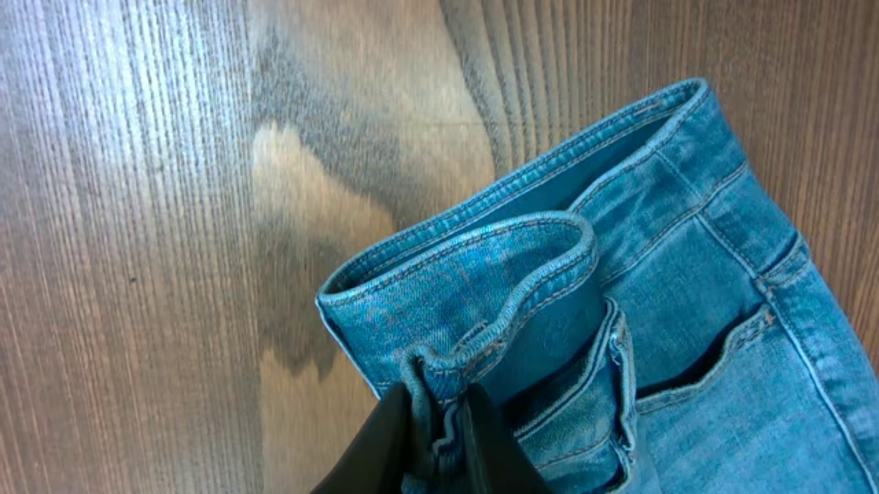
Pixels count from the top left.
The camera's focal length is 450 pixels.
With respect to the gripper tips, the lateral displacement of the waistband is three inches right.
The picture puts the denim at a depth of eight inches.
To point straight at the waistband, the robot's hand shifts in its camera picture up.
